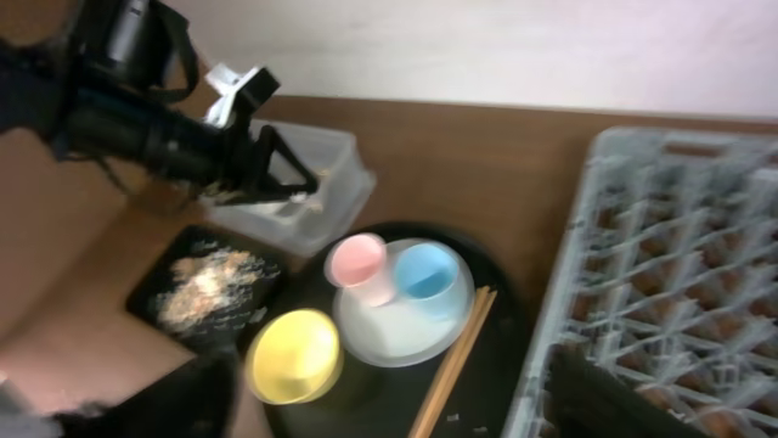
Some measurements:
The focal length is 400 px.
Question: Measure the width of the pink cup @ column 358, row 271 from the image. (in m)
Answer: 0.074 m

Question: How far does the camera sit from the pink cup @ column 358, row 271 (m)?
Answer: 0.502 m

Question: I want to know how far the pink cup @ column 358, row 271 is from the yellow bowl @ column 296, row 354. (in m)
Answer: 0.152 m

